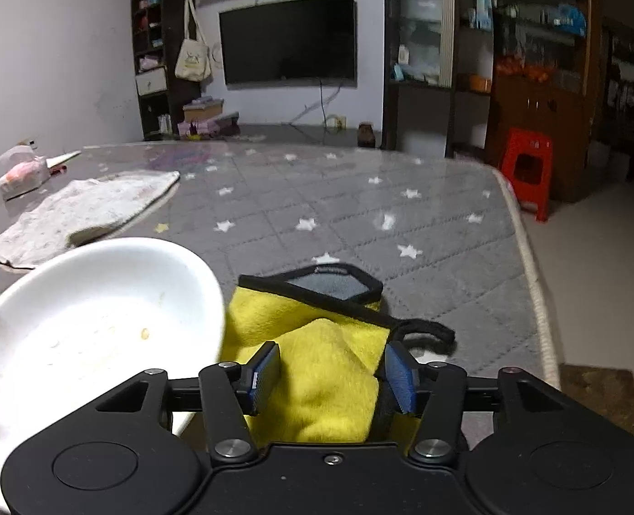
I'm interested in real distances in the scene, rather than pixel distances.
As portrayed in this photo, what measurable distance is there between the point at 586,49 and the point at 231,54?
2526 millimetres

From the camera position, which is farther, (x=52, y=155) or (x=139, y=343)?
(x=52, y=155)

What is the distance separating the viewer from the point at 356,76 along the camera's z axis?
6.737 ft

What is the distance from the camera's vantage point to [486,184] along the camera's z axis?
0.44 m

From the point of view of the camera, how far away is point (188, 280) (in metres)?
0.21

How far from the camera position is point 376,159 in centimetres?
52.2

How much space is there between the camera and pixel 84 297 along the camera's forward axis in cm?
23.3

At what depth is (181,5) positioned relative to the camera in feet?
6.38

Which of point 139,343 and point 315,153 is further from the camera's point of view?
point 315,153

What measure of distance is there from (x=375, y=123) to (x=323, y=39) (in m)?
0.69

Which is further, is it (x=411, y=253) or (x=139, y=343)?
(x=411, y=253)

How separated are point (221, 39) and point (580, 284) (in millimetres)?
2805

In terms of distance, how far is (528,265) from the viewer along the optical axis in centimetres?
27.3

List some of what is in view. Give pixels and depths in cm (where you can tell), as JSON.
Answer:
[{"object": "red stool", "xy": [532, 164], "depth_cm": 163.2}, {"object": "tissue pack", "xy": [19, 175]}, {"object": "yellow cloth", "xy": [324, 373], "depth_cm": 12.9}, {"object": "bowl", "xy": [88, 318], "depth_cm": 22.3}]

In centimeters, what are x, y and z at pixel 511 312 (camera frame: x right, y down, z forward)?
(14.6, 4.1, 22.5)

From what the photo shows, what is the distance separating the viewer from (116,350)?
0.20 metres

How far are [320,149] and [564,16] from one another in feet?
7.29

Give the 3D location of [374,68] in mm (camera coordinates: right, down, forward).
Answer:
(366, -1253, 1981)
